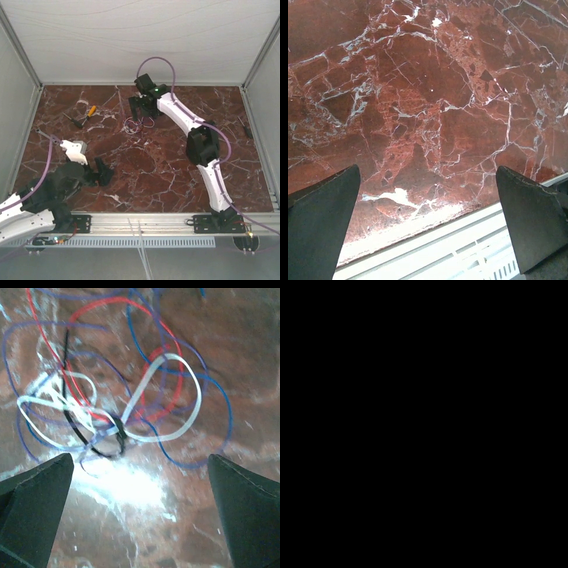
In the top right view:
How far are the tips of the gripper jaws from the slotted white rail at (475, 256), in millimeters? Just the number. 279
